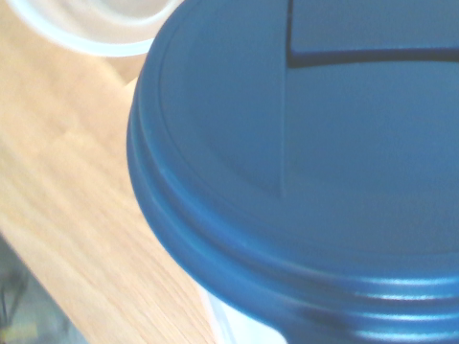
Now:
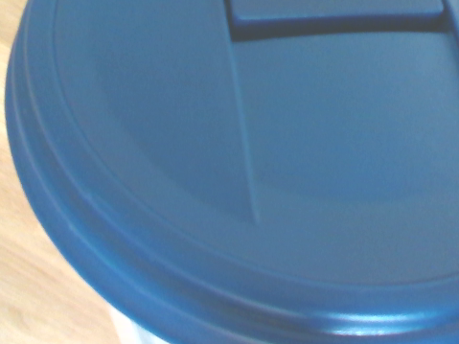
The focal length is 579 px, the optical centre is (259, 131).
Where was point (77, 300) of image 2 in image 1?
out of view
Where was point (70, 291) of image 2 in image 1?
out of view
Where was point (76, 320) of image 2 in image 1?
out of view
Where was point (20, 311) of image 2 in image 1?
out of view
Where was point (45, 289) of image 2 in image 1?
out of view
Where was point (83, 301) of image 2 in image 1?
out of view
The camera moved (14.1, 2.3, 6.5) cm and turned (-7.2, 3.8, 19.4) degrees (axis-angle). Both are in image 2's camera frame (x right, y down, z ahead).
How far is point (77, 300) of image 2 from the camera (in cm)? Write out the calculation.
In image 1: out of view, so can't triangulate
Depth ≈ 41.5 cm
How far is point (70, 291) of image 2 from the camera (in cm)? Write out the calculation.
In image 1: out of view, so can't triangulate
Depth ≈ 41.4 cm
